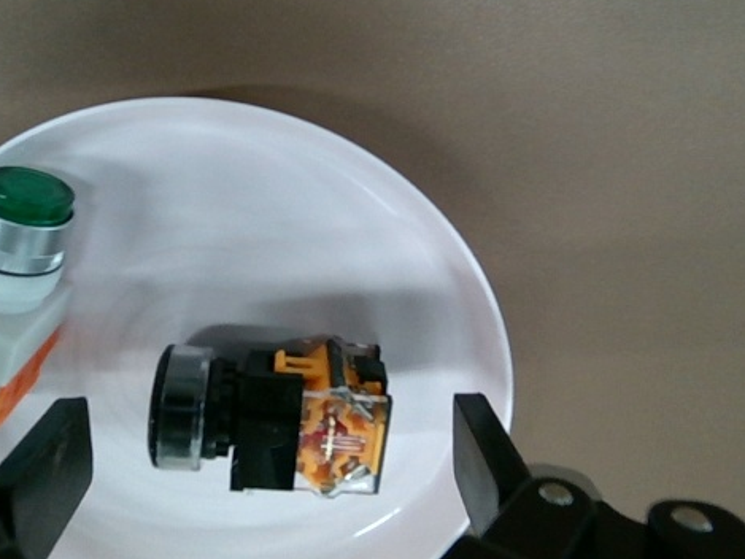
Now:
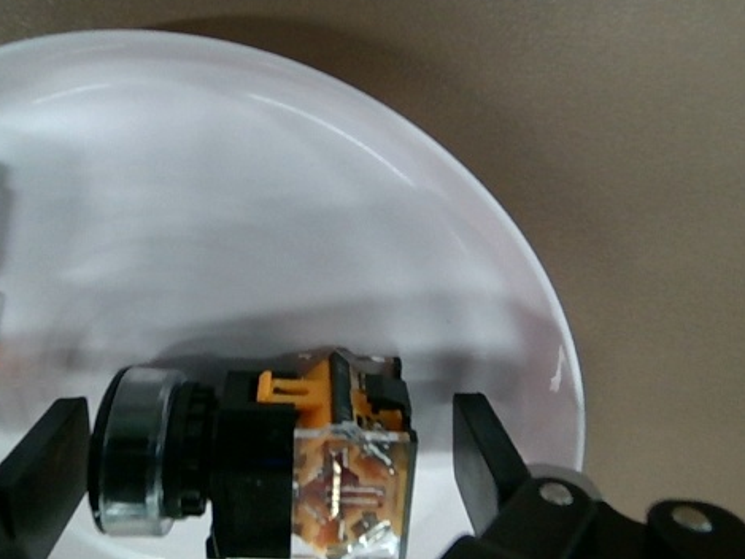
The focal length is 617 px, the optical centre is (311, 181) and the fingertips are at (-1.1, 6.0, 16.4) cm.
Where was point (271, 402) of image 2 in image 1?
[285, 372]
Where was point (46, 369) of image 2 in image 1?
[103, 343]
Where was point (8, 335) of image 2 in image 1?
[76, 316]
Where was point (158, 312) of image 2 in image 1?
[196, 301]
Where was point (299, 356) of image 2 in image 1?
[303, 341]
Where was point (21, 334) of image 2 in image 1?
[86, 315]
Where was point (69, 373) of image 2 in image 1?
[121, 348]
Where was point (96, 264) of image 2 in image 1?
[150, 264]
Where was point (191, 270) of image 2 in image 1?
[223, 271]
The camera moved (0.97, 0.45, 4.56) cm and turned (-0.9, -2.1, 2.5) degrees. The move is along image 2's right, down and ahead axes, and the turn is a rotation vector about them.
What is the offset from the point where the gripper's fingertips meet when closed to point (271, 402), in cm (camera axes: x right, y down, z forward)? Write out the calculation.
In image 1: (285, 372)
Lens distortion: small
Without the rotation = (285, 372) rotated by (0.9, 2.1, -2.5) degrees = (316, 362)
Shift in x = 316 - 271 = 45 px
Pixels from centre = 316 - 311 = 5 px
Depth = (focal length * move right - pixels from centre * move ahead) / shift = (617 * 0.97 - 5 * 4.56) / 45 = (598.49 - 22.8) / 45 = 575.69 / 45 = 12.8 cm
Right of the camera = (x - centre x) * depth / focal length = (271 - 311) * 12.8 / 617 = -0.8 cm
Down from the camera = (y - centre y) * depth / focal length = (402 - 181) * 12.8 / 617 = 4.6 cm
From the fingertips = (right, down, depth) - fingertips = (-0.8, 4.6, 12.8) - (-1.1, 6.0, 16.4) = (0.3, -1.4, -3.6) cm
Between the fingers? maybe
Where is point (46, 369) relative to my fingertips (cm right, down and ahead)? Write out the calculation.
In image 1: (103, 343)
Lens distortion: small
Without the rotation = (103, 343) rotated by (0.9, 2.1, -2.5) degrees = (136, 339)
Shift in x = 136 - 46 = 90 px
Pixels from centre = 136 - 311 = -175 px
Depth = (focal length * move right - pixels from centre * move ahead) / shift = (617 * 0.97 - (-175) * 4.56) / 90 = (598.49 - (-798)) / 90 = 1396.49 / 90 = 15.5 cm
Right of the camera = (x - centre x) * depth / focal length = (46 - 311) * 15.5 / 617 = -6.7 cm
Down from the camera = (y - centre y) * depth / focal length = (369 - 181) * 15.5 / 617 = 4.7 cm
From the fingertips = (right, down, depth) - fingertips = (-6.7, 4.7, 15.5) - (-1.1, 6.0, 16.4) = (-5.6, -1.3, -0.9) cm
Between the fingers? no
